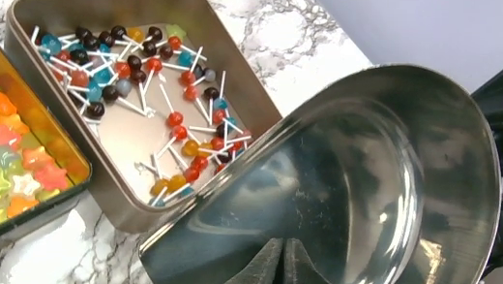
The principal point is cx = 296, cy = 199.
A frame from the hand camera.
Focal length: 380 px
From the spot where the gripper fingertips meet, where is the pink star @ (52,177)? I want three numbers in centimetres, along the camera axes x right, y down, z forward. Answer: (-17.7, -3.5, 13.3)
